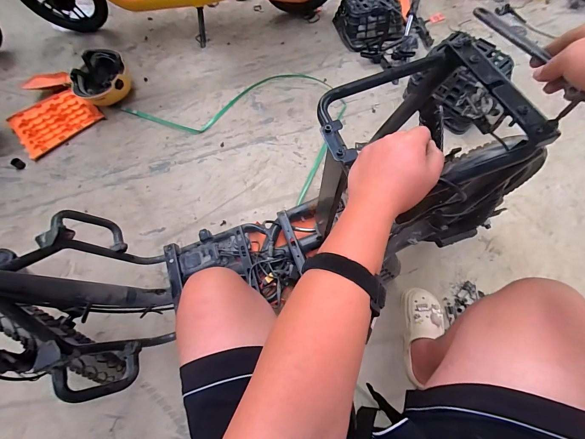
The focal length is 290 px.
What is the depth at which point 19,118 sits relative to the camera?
4.079ft

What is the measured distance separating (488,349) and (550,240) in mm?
888

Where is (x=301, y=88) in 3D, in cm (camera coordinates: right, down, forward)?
(4.0, -60.5, 132.2)

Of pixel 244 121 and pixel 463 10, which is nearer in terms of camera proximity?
pixel 244 121

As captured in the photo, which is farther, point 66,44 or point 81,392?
point 66,44

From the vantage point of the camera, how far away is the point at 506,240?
0.964 meters

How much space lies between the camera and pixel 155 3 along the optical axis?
137.8cm

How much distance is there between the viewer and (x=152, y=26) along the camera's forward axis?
1525 mm

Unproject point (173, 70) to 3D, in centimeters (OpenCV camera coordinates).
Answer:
(-57.4, -71.6, 137.6)

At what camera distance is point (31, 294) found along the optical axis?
441mm

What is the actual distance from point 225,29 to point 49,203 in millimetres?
1203

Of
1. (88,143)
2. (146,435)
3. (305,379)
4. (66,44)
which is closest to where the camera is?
(305,379)

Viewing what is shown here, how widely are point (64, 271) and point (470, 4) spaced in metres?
2.235

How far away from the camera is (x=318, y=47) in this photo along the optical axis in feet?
4.670

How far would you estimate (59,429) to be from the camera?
0.736 m

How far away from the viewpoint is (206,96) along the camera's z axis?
4.326ft

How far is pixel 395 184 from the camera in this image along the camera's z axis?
320mm

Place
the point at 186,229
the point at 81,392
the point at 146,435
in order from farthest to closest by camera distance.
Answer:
the point at 186,229 > the point at 146,435 > the point at 81,392

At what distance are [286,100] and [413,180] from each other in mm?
1107

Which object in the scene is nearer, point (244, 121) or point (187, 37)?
point (244, 121)

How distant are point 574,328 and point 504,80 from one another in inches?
13.84

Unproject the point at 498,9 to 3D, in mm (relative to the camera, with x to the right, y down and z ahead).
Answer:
(1056, -1071, 1462)

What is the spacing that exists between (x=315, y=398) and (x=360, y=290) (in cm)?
9.4
